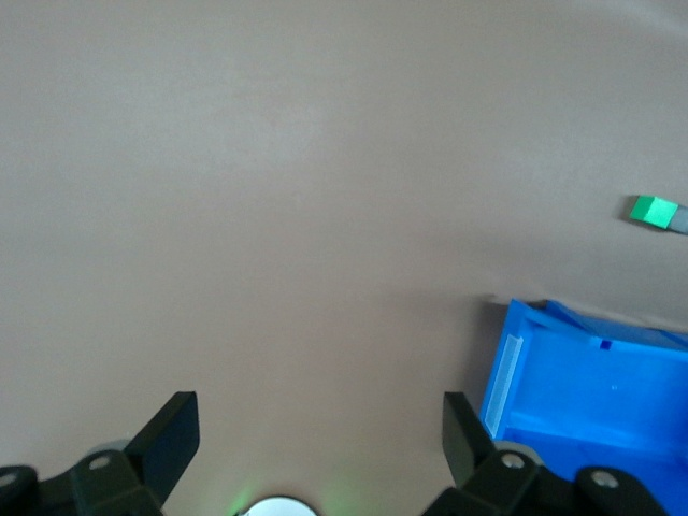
- Distance between the green cube at (653, 210) and the surface at (477, 310) please
Options: 27.8 cm | 59.6 cm | 12.9 cm | 6.0 cm
- 27.8 cm
- What's the spatial distance between the surface at (261, 140) and the blue bin at (516, 366)?
Options: 20.9 cm | 48.9 cm | 32.0 cm
- 48.9 cm
- Check whether the distance from the camera to the green cube at (653, 210) is below 40 cm.
Options: Yes | No
- No
- what depth is the blue bin at (516, 366) at
Options: 58.5 cm | 29.2 cm
- 58.5 cm
